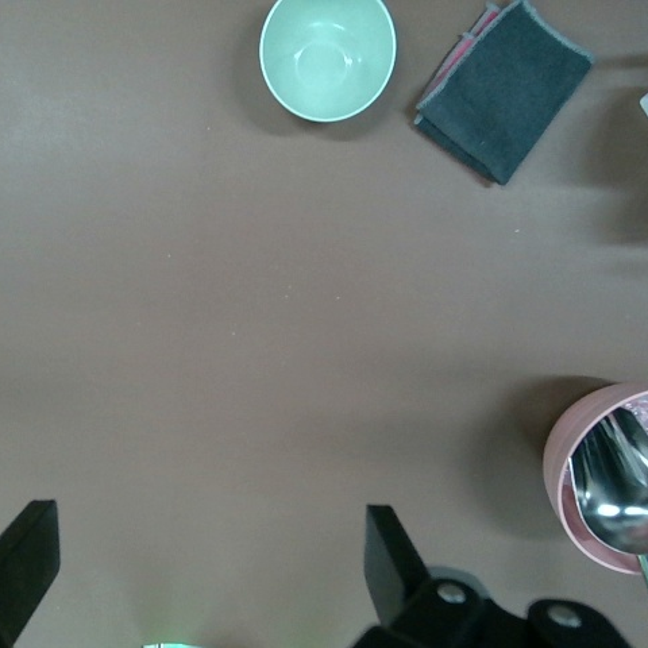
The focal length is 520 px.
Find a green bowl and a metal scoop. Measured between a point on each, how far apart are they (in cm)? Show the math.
Green bowl: pixel (326, 50), depth ~ 49.0 cm
Metal scoop: pixel (627, 486), depth ~ 51.5 cm
Difference across the image ~ 51.8 cm
Depth difference = 51.5 - 49.0 = 2.5 cm
Total distance = sqrt(difference across the image**2 + depth difference**2) = sqrt(51.8**2 + 2.5**2) = 51.9 cm
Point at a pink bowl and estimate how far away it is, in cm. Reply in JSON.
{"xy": [581, 417], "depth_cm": 50.1}
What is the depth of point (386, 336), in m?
0.556
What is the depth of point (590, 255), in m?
0.533
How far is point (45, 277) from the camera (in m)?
0.554
